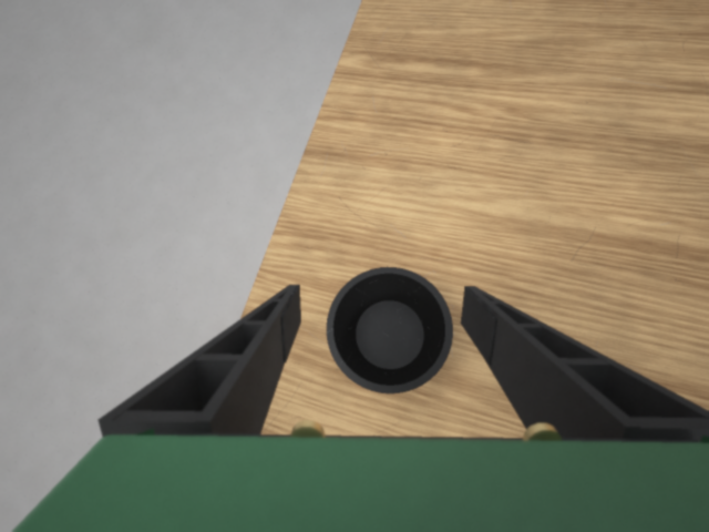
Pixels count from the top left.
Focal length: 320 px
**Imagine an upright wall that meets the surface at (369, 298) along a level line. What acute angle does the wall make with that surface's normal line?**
69 deg

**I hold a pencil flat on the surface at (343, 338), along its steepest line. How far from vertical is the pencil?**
19 deg

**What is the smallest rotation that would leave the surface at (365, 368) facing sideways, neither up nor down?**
20 deg

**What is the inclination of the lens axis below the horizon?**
68 deg

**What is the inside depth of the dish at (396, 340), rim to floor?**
1.2 inches

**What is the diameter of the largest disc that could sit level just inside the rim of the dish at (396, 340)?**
2.6 inches

